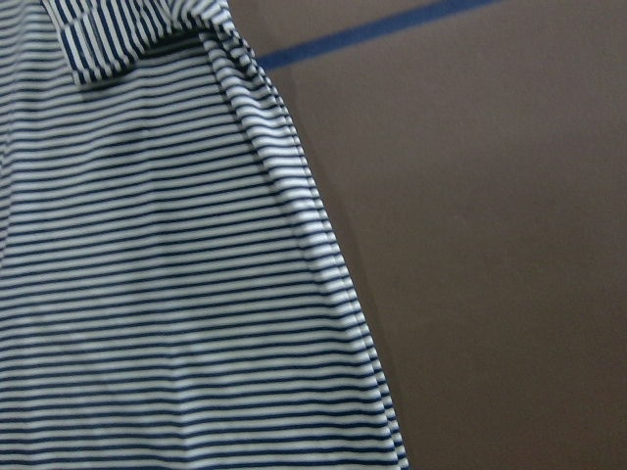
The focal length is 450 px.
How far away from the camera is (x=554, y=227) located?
0.220m

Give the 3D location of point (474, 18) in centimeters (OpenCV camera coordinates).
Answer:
(8.2, -11.1, 23.3)

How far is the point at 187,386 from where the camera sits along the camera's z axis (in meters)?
0.244

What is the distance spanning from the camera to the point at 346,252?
0.783ft

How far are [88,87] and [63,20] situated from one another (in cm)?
4.6

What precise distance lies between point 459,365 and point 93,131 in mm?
242

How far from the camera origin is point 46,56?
276 mm

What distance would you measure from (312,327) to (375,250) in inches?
2.05

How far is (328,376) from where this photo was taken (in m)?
0.233

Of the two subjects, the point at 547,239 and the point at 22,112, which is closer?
the point at 547,239

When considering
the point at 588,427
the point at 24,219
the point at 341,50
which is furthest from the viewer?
the point at 24,219

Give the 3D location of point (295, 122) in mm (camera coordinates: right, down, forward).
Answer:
(-11, -61, 247)

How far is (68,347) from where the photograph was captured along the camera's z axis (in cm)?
25.9

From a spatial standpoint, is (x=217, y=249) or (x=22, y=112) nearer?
(x=217, y=249)

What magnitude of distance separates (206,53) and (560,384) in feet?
0.828

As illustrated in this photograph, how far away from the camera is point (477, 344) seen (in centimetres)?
22.3

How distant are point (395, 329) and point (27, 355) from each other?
21.3cm

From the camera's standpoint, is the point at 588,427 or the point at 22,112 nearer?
the point at 588,427

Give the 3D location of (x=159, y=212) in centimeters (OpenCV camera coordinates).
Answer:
(-8.7, -1.2, 25.4)

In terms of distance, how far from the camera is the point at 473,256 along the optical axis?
226 mm

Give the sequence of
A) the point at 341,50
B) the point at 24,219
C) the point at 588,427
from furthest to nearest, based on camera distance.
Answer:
1. the point at 24,219
2. the point at 341,50
3. the point at 588,427

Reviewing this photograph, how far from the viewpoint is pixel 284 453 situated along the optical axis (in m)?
0.235

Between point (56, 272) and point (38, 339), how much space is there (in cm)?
4.0
